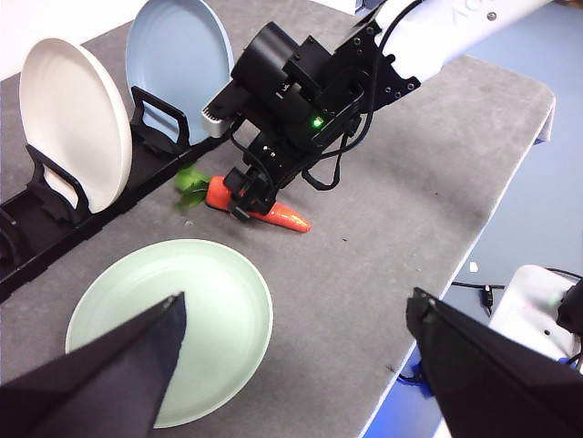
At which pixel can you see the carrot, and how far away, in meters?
(286, 217), 0.513 meters

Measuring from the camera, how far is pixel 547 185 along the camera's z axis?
5.069ft

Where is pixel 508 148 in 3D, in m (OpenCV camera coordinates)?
(0.318, -0.108, 0.630)

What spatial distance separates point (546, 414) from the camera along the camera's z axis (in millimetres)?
72

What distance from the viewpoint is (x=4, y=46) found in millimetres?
676

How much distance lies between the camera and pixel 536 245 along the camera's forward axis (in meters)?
1.378

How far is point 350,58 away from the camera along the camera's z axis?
34.7cm

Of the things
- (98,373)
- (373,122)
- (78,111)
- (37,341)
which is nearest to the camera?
(98,373)

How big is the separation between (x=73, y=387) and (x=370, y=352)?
0.383 metres

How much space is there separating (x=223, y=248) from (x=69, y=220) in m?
0.194

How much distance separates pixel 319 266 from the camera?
0.493 meters

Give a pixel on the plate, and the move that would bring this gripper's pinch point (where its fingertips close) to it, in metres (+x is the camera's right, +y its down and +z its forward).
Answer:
[219, 324], offset (-0.084, 0.084, 0.305)

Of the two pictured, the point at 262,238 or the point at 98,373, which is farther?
the point at 262,238

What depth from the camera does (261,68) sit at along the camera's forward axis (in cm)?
35.6

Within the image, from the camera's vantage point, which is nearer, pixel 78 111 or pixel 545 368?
pixel 545 368

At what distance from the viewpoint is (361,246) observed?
1.678 feet

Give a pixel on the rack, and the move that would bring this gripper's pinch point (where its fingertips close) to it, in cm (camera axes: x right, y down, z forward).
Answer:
(55, 219), offset (-29.7, -2.7, 37.5)

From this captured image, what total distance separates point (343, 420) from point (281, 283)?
6.20 inches

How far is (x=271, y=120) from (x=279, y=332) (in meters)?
0.219

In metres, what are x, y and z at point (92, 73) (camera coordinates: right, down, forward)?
(-0.222, -0.158, 0.450)
